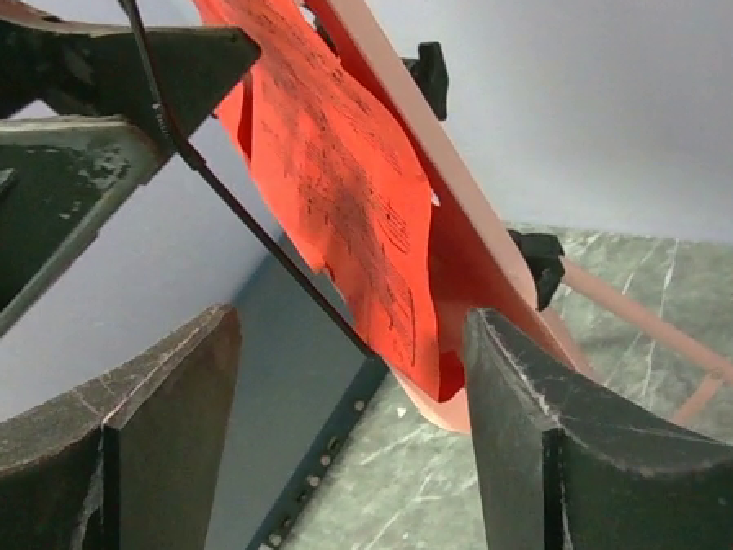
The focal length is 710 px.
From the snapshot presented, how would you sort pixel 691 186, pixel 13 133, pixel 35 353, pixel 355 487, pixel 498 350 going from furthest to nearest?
pixel 35 353 > pixel 355 487 > pixel 691 186 > pixel 13 133 > pixel 498 350

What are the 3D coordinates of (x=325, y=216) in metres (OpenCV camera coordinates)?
(-0.014, -0.021, 0.246)

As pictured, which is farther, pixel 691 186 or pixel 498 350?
pixel 691 186

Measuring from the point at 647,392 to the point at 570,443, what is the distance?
2.030 ft

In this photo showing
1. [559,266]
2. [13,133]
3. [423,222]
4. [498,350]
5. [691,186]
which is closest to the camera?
[498,350]

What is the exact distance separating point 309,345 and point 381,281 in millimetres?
678

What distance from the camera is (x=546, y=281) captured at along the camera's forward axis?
15.82 inches

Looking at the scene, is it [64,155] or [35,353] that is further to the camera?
[35,353]

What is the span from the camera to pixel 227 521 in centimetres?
76.0

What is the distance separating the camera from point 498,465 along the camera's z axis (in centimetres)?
9.9

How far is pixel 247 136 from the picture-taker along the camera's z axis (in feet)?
1.106

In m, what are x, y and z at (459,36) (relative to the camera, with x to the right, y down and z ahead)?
(0.091, -0.235, 0.681)

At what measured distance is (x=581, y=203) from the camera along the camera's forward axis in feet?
2.532

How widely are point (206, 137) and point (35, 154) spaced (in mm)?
821

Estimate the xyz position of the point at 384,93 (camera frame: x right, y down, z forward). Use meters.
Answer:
(0.003, -0.033, 0.127)

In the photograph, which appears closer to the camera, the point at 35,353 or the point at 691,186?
the point at 691,186

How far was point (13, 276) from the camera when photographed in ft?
0.626

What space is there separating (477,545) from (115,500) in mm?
619

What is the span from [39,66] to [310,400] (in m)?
0.596

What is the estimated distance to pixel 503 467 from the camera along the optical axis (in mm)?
96

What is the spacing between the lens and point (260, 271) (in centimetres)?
101.7

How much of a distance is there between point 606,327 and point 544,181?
17.8 cm

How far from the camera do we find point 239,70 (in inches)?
9.21
